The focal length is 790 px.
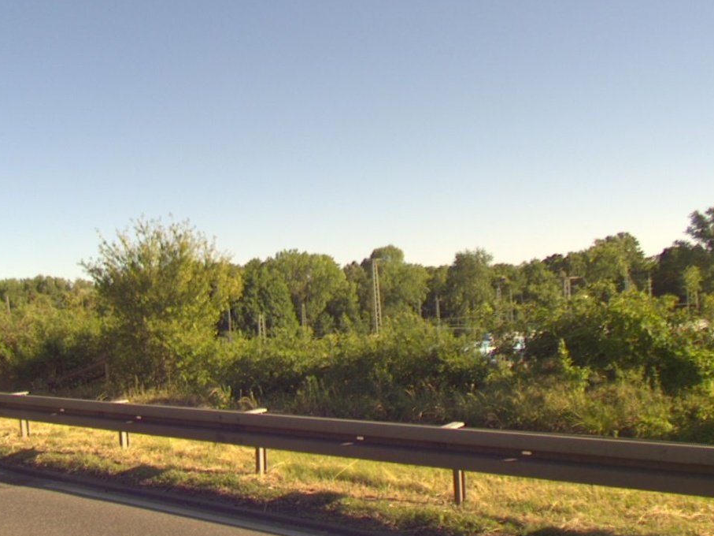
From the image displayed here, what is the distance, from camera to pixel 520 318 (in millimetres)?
11625

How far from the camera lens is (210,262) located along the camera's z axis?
43.6ft

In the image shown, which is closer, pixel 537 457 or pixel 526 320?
pixel 537 457

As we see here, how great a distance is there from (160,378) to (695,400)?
8240mm

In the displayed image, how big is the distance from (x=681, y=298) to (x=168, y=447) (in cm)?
642

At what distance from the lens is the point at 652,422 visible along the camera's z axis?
8.94m

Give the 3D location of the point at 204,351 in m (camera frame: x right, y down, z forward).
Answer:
(-2.65, 1.38, 13.38)

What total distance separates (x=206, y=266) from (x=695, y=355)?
730 centimetres

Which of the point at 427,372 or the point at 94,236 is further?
the point at 94,236

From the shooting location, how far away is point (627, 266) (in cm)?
1094

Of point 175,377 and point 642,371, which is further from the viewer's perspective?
point 175,377

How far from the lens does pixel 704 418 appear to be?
29.5 feet

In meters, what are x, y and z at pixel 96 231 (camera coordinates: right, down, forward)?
(-4.65, -0.67, 13.58)

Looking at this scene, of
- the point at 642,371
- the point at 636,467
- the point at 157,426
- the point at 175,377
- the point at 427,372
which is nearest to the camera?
the point at 636,467

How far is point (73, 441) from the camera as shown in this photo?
9.10 meters

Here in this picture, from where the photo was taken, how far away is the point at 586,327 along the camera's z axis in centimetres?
1067

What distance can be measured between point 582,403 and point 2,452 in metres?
6.69

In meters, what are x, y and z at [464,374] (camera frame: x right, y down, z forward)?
(1.36, 1.36, 10.57)

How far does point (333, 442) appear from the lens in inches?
253

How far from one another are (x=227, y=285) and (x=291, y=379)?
2522 mm

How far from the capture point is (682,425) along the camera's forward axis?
8.98 metres

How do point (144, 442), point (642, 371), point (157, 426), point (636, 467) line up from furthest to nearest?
point (642, 371) > point (144, 442) > point (157, 426) > point (636, 467)

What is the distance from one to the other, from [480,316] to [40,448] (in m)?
6.28
